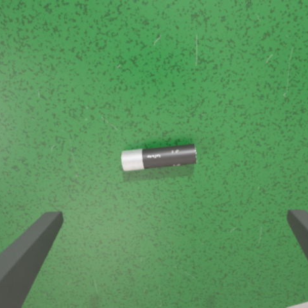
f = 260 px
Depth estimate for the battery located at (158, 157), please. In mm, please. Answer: Approximately 228 mm
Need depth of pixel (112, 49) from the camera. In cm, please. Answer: Approximately 21.0 cm
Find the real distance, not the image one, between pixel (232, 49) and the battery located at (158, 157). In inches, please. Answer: Approximately 4.2 in
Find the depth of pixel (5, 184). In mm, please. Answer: Approximately 267 mm
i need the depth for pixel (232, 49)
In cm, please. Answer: Approximately 20.5 cm
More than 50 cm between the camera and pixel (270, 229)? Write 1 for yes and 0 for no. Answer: 0
